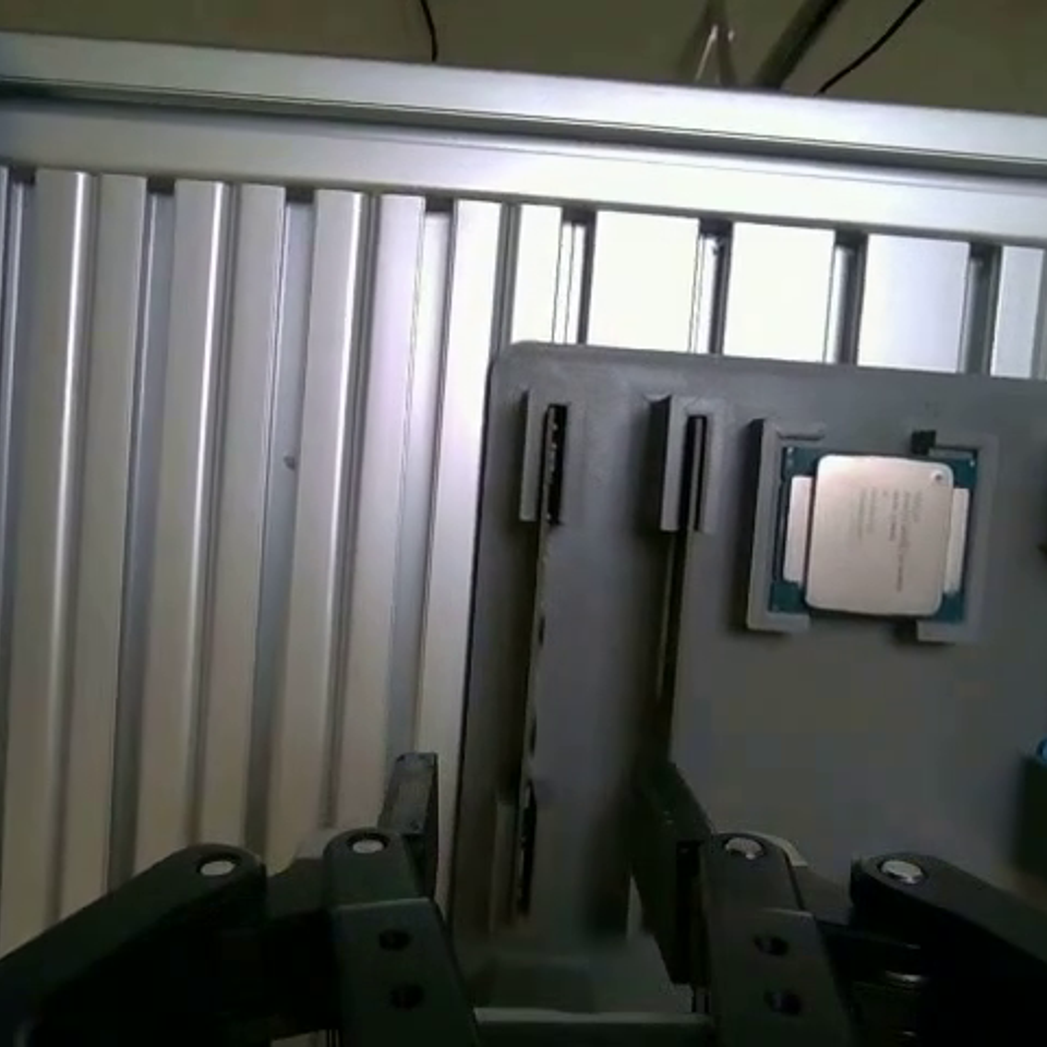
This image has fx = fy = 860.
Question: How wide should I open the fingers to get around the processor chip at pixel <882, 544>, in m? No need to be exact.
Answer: Around 0.04 metres

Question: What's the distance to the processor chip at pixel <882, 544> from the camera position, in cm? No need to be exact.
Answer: Around 23 centimetres

